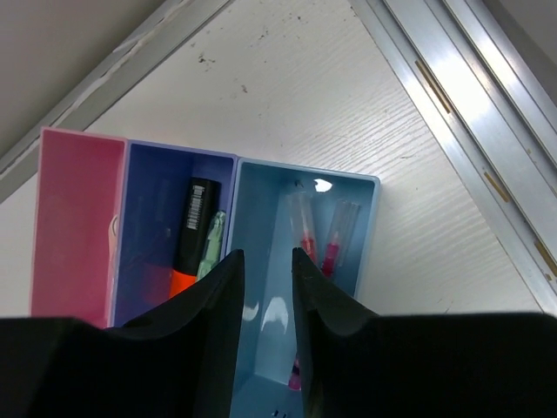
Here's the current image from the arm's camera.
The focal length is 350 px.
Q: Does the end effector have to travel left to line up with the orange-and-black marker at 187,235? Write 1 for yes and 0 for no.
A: 1
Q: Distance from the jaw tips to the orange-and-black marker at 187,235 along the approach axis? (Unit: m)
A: The orange-and-black marker at 187,235: 0.071 meters.
